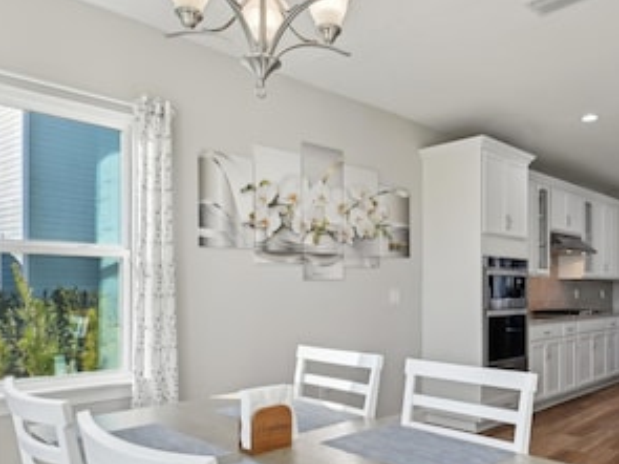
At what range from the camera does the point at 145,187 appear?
10.1ft

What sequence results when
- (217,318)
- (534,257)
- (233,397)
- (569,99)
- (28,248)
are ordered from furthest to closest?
1. (534,257)
2. (569,99)
3. (217,318)
4. (28,248)
5. (233,397)

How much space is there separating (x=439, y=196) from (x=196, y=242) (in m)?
2.27

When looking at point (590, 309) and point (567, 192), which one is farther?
point (590, 309)

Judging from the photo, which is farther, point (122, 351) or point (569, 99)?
point (569, 99)

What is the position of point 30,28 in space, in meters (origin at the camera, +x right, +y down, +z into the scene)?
(-1.31, -0.95, 2.87)

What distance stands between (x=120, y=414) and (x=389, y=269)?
277cm

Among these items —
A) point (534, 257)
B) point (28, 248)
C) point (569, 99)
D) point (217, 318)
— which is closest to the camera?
point (28, 248)

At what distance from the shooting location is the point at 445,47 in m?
3.32

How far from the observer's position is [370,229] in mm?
4276

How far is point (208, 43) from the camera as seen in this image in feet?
11.4

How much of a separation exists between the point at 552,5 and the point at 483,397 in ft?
9.75

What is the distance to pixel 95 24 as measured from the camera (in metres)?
3.07

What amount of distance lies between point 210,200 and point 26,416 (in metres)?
2.17

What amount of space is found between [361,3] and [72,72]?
1506 millimetres

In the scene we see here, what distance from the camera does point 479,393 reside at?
165 inches

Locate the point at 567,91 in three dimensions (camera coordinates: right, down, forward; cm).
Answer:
(190, -100, 389)

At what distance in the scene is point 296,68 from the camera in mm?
3781

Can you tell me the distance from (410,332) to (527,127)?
211 centimetres

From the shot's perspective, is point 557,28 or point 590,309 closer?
point 557,28

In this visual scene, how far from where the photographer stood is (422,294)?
465cm

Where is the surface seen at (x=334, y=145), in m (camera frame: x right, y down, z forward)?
(0.22, -0.61, 4.11)

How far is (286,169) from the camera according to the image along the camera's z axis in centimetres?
379
